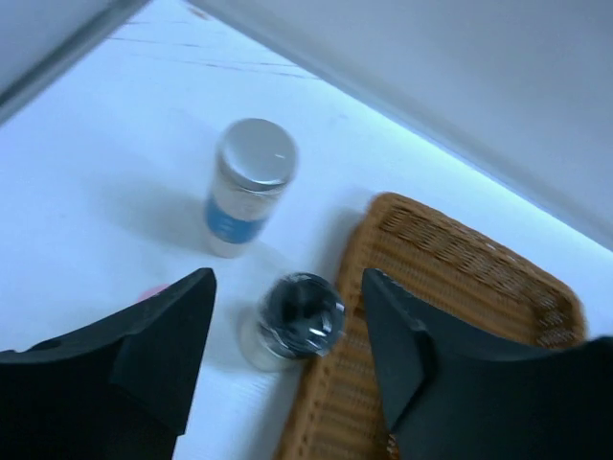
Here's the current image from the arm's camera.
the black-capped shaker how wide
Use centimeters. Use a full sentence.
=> A gripper closing on the black-capped shaker needs an opening of about 6.1 centimeters.
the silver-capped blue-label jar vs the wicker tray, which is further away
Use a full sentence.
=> Of the silver-capped blue-label jar and the wicker tray, the one sitting further away is the wicker tray.
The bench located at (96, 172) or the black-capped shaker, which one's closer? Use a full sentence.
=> Out of the black-capped shaker and the bench, closest to the camera is the black-capped shaker.
